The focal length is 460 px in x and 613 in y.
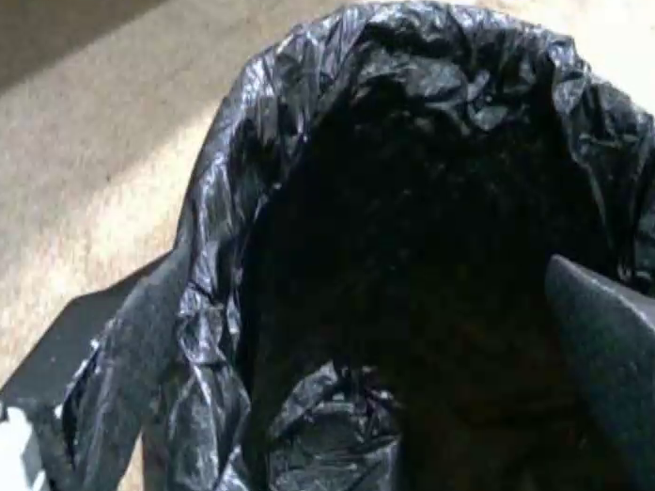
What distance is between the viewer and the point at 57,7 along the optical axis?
1.824 ft

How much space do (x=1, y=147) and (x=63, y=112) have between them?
0.064m

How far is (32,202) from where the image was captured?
42.5 centimetres

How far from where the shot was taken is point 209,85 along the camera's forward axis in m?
0.556

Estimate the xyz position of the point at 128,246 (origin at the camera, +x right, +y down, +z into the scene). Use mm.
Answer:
(-184, 1, 426)

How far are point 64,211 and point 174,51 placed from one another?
21.7 centimetres

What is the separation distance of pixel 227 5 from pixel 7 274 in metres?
0.388

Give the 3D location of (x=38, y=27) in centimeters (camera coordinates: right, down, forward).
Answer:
(-33.0, -18.6, 53.3)

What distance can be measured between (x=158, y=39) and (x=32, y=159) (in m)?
0.196

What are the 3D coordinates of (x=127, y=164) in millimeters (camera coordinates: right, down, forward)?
(-203, -62, 472)

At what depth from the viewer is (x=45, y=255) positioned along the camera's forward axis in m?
0.404

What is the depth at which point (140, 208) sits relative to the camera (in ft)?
1.475

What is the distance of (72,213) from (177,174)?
10.2 centimetres

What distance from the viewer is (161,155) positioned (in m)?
0.488

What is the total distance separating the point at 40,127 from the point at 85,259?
0.442ft

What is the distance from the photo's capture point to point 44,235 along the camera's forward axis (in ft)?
1.354

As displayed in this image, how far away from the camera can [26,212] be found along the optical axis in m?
0.420

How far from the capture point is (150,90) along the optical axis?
1.736 feet
